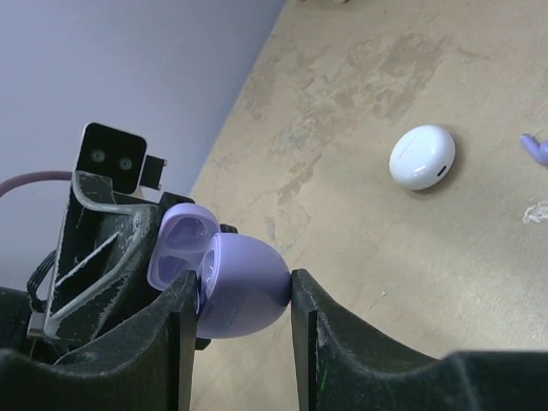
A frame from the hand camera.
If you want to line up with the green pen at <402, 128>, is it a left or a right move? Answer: No green pen in view, so I can't say.
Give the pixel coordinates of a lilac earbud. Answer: <547, 149>
